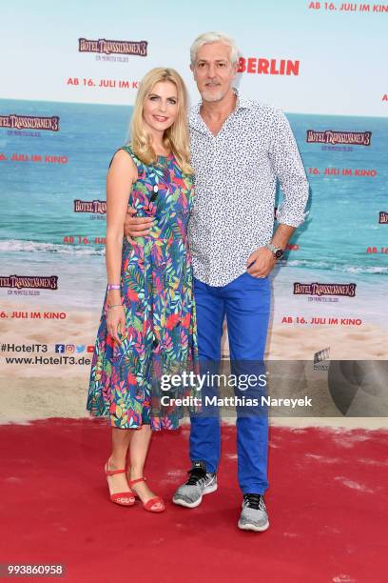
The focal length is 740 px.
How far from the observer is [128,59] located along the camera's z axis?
3.78 m

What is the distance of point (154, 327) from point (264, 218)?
1.83 feet

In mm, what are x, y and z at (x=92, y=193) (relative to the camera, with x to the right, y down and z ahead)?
(-543, -522, 3947)

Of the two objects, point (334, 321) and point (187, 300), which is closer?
point (187, 300)

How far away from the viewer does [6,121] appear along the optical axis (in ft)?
12.5

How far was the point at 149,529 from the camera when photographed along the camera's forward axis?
8.35 ft

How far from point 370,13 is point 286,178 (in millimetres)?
1688

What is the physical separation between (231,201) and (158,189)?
0.92 feet

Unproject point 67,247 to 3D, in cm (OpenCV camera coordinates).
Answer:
(-68, -24, 398)

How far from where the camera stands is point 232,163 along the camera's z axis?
2570 millimetres

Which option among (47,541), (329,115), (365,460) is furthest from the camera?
(329,115)

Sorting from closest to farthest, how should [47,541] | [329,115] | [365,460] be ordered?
[47,541] → [365,460] → [329,115]

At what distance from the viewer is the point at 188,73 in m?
3.78

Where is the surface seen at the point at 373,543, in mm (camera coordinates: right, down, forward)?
(613, 860, 2518)

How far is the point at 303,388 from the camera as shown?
4.02 metres

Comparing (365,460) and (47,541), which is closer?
(47,541)

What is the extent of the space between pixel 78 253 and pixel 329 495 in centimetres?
189

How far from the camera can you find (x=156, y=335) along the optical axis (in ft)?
8.54

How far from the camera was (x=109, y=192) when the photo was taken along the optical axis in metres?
2.45

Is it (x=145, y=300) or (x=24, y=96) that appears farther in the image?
(x=24, y=96)

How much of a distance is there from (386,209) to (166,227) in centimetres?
193

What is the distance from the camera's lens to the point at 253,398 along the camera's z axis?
2.63 meters

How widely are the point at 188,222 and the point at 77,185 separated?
1.47 metres
